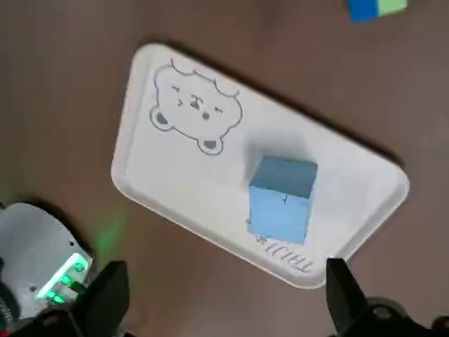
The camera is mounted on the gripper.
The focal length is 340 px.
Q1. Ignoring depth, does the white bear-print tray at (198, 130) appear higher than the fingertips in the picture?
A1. yes

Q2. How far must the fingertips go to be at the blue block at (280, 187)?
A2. 172mm

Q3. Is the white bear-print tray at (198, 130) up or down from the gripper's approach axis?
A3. up

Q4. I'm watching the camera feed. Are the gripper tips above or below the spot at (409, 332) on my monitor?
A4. above

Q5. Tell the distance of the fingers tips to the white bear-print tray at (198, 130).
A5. 236mm

